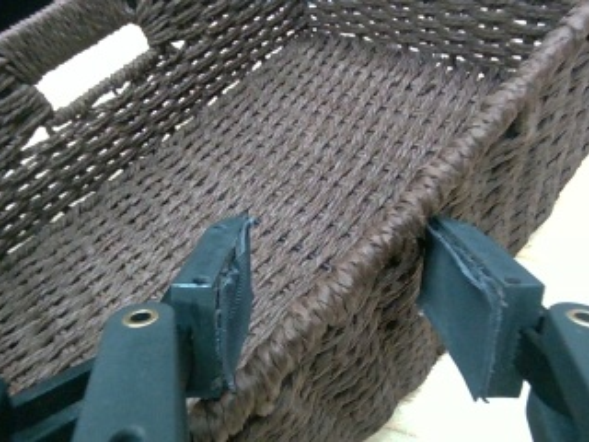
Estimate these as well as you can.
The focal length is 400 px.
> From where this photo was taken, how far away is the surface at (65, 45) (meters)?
0.252 m
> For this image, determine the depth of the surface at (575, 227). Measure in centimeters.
20.4 cm
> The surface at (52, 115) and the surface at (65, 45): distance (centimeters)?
4.6 cm
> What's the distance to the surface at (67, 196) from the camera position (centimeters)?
29.1 cm
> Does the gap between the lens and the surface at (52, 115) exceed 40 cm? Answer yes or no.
no
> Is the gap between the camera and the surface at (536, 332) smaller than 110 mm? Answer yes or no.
yes
